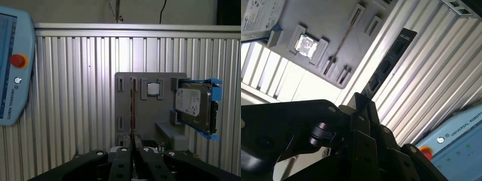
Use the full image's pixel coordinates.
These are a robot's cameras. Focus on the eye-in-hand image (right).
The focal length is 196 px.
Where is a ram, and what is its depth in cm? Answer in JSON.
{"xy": [390, 59], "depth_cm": 14.2}
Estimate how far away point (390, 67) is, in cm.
13.9
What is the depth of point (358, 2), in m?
0.346
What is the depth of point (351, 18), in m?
0.354
